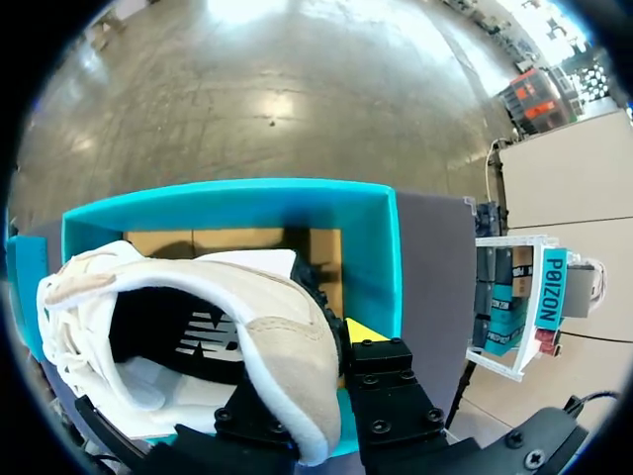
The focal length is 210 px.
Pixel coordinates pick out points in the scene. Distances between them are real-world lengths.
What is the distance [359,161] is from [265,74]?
3.031ft

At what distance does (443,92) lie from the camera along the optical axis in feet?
4.793

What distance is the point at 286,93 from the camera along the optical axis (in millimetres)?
1062

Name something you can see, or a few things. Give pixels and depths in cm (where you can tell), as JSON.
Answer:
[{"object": "shoebox", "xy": [379, 257], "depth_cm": 18.9}, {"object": "shoe", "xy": [198, 326]}]

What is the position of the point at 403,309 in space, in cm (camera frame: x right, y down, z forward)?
(12.4, 11.2, 32.9)

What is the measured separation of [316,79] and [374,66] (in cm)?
59.4

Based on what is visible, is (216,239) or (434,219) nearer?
(216,239)

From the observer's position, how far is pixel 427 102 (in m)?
1.374

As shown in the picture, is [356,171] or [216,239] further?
[356,171]

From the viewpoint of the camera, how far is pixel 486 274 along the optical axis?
3.324 ft

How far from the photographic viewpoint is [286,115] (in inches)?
41.67

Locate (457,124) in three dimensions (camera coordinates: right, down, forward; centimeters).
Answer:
(120.0, -112.7, 146.3)

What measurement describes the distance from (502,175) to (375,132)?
1489 millimetres

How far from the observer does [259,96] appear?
101.8 cm

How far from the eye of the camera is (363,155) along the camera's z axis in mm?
1170

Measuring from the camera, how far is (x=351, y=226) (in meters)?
0.256

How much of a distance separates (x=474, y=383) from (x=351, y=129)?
2.325 metres

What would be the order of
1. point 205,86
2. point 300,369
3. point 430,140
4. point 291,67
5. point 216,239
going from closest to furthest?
1. point 300,369
2. point 216,239
3. point 205,86
4. point 291,67
5. point 430,140
